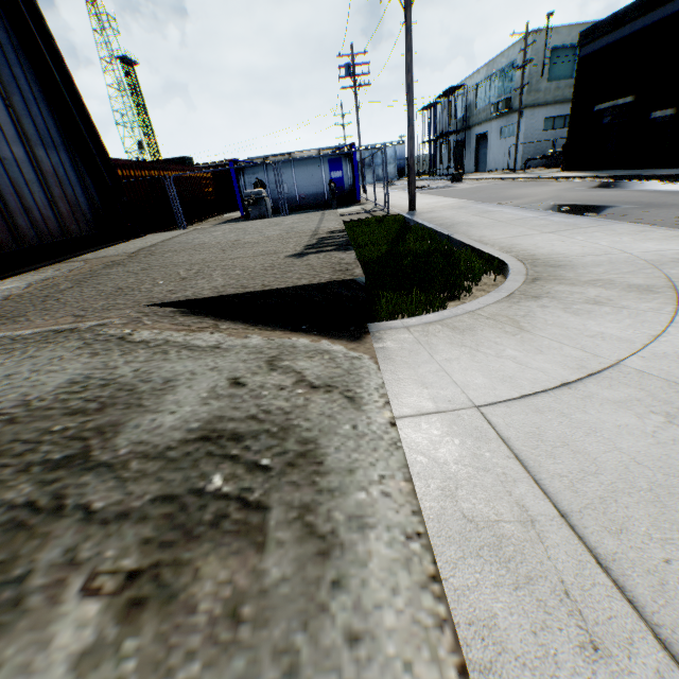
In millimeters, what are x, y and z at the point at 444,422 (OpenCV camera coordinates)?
(620, 494, 2014)

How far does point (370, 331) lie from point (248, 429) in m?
1.74

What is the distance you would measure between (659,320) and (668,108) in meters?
19.8

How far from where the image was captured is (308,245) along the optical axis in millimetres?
5250

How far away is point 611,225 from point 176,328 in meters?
7.48

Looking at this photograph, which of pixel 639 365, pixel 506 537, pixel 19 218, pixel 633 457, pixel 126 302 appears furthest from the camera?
pixel 19 218

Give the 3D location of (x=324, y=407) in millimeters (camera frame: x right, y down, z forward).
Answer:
(-96, 428, 2123)

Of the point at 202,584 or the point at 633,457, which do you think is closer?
the point at 202,584

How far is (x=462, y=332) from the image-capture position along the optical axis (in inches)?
120

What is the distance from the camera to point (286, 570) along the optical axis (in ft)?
4.02

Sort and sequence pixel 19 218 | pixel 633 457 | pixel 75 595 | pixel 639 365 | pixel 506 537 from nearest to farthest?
pixel 75 595 → pixel 506 537 → pixel 633 457 → pixel 639 365 → pixel 19 218

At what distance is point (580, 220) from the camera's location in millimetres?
7035

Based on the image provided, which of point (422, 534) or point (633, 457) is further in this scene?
point (633, 457)

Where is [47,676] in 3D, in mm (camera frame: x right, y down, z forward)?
(-788, 908, 915)

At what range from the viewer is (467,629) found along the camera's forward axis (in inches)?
43.7

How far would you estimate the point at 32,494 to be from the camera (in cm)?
139

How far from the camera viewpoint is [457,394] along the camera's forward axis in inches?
88.4

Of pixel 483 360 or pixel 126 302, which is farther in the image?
pixel 126 302

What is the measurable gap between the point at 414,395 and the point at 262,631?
154cm

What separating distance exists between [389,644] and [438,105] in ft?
200

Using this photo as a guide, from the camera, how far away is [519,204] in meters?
12.0

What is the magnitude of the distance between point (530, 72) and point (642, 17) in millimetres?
16279

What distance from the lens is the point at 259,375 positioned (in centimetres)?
239
